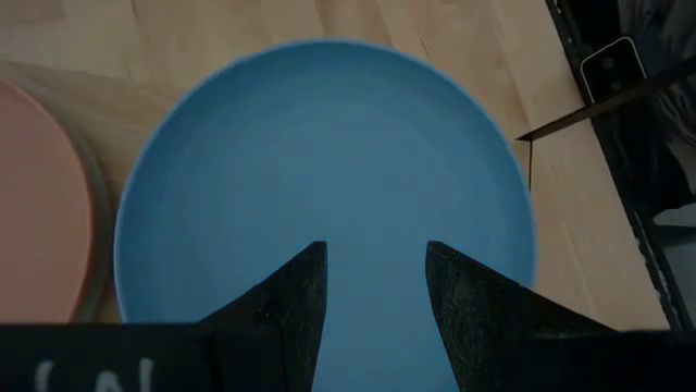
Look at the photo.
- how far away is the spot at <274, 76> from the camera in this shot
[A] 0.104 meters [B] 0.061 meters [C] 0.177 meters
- [C] 0.177 meters
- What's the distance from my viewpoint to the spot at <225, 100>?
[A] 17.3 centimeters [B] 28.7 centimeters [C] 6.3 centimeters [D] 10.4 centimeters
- [A] 17.3 centimeters
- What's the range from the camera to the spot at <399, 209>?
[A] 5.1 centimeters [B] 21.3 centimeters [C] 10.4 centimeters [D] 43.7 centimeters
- [B] 21.3 centimeters
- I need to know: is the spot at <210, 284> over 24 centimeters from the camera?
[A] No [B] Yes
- [A] No
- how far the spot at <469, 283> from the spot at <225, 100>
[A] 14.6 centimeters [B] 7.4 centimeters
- [A] 14.6 centimeters
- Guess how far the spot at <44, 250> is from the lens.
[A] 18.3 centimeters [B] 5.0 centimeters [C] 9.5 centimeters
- [A] 18.3 centimeters
